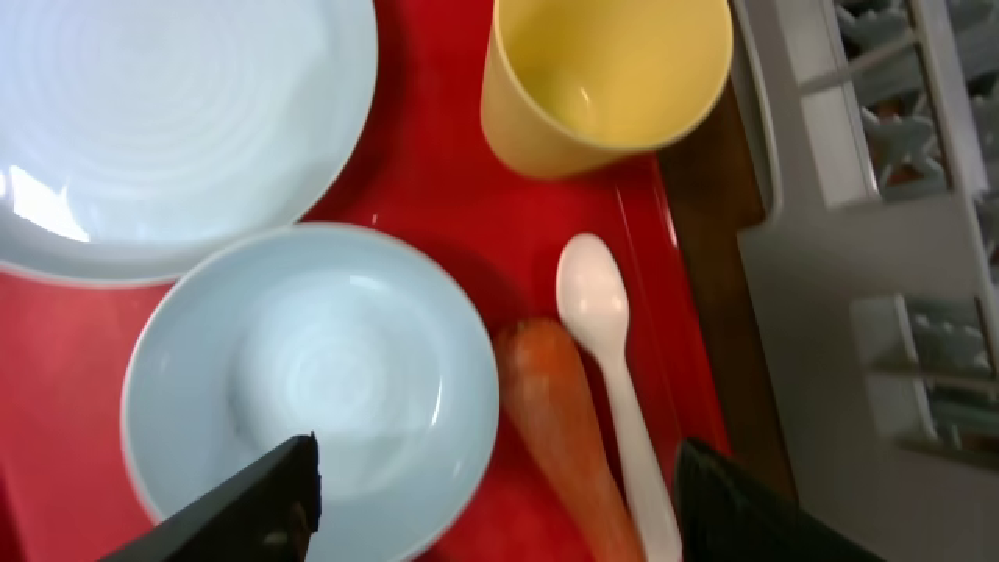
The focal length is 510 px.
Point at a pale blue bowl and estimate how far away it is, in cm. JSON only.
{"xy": [317, 336], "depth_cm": 20.6}
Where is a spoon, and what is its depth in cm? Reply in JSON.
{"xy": [590, 295], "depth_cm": 22.1}
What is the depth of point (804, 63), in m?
0.197
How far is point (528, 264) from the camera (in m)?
0.227
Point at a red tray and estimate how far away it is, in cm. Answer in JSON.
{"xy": [425, 186], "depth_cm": 21.9}
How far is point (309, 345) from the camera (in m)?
0.205
